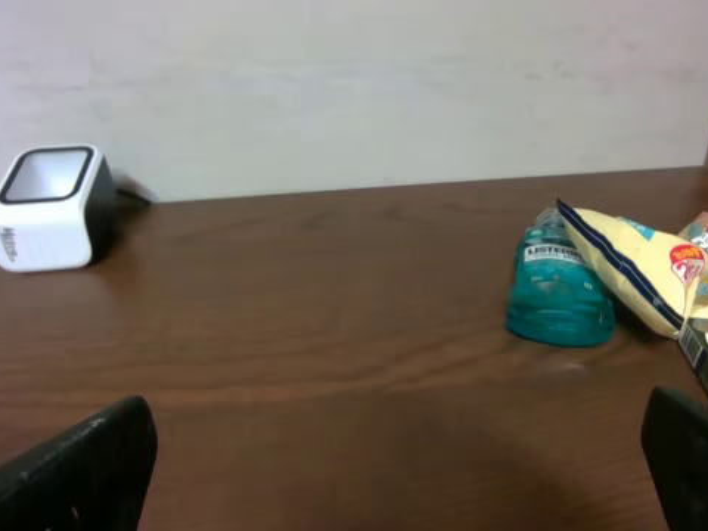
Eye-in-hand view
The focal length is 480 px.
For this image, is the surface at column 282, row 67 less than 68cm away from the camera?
yes
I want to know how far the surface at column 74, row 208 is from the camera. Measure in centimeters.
44.8
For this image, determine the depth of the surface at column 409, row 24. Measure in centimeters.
51.7
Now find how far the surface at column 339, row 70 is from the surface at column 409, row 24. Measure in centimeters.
9.0
